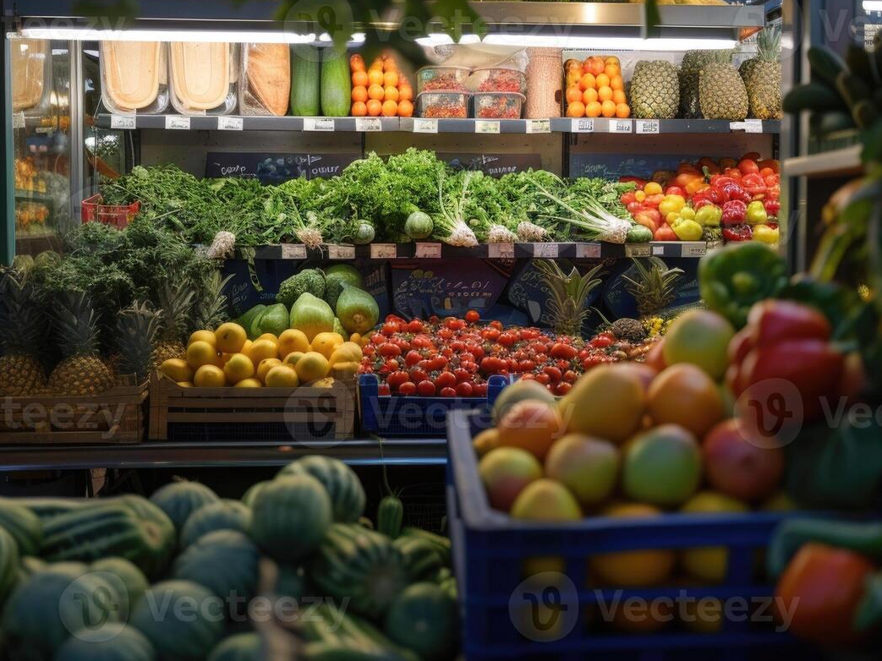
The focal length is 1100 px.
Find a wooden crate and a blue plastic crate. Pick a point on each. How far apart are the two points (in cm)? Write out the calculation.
Wooden crate: at (254, 412), depth ~ 244.0 cm
Blue plastic crate: at (419, 409), depth ~ 244.7 cm
Difference across the image ~ 36.7 cm
Depth difference = 244.7 - 244.0 = 0.7 cm
Straight-line distance = sqrt(difference across the image**2 + depth difference**2) = sqrt(36.7**2 + 0.7**2) = 36.7 cm
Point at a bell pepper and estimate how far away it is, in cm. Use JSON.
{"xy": [738, 277], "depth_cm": 127.5}
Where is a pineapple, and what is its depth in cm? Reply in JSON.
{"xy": [16, 342], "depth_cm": 249.2}
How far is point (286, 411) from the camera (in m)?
2.43
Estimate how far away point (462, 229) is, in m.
3.07
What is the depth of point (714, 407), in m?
1.18
